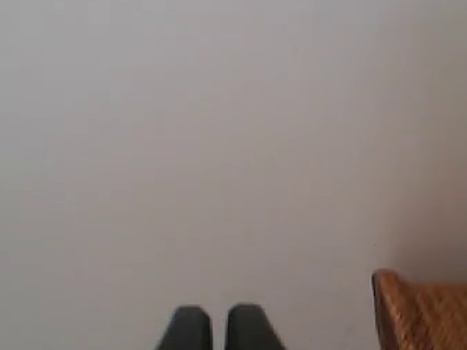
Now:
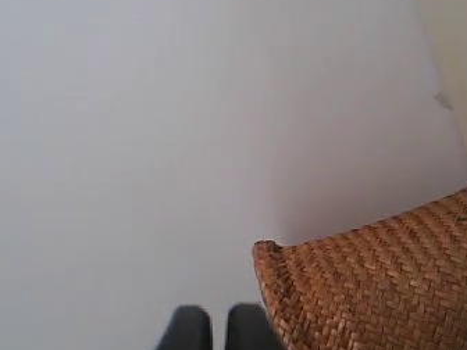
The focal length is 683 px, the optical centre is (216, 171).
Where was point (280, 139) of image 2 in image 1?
[422, 180]
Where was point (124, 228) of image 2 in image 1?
[252, 225]
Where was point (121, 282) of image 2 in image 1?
[234, 275]
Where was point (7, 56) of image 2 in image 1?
[198, 41]
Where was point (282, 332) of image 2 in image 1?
out of view
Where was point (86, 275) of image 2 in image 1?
[204, 260]
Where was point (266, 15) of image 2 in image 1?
[444, 63]
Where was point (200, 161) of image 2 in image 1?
[342, 182]
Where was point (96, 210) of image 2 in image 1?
[232, 202]
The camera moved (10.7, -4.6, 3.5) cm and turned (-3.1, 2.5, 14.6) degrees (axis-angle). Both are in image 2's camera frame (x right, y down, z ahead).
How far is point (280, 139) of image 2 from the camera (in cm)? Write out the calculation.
Same point in image 1: (422, 180)
Lens distortion: small
With the camera's turn undone = (422, 180) rotated by (3.1, -2.5, -14.6) degrees = (382, 96)
Parallax in x = 382 − 280 = 102 px
Pixels from centre = 382 − 216 = 166 px
Depth = (focal length × move right − pixels from centre × move ahead) / parallax = (683 × 10.7 − 166 × 3.5) / 102 = (7308.1 − 581) / 102 = 6727.1 / 102 = 66.0 cm
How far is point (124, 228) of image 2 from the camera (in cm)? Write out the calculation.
Same point in image 1: (252, 225)
Lens distortion: small
With the camera's turn undone = (252, 225) rotated by (3.1, -2.5, -14.6) degrees = (230, 181)
Parallax in x = 230 − 124 = 106 px
Pixels from centre = 230 − 216 = 14 px
Depth = (focal length × move right − pixels from centre × move ahead) / parallax = (683 × 10.7 − 14 × 3.5) / 106 = (7308.1 − 49) / 106 = 7259.1 / 106 = 68.5 cm
